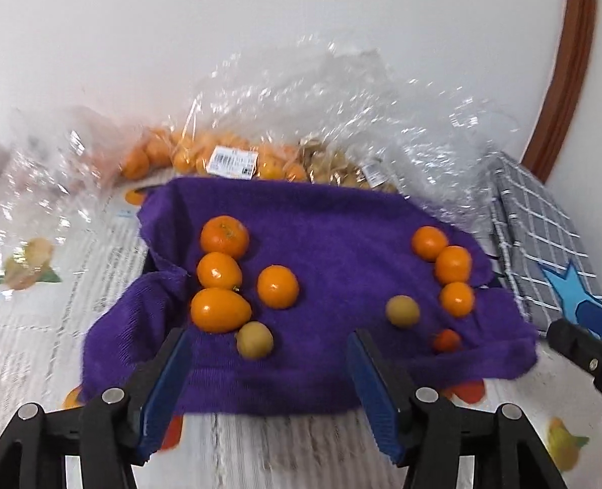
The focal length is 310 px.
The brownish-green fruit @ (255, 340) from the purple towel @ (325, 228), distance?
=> 0.164 m.
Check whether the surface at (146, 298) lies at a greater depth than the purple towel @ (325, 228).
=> No.
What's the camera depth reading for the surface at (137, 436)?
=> 0.058 m.
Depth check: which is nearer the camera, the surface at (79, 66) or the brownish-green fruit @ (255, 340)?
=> The brownish-green fruit @ (255, 340).
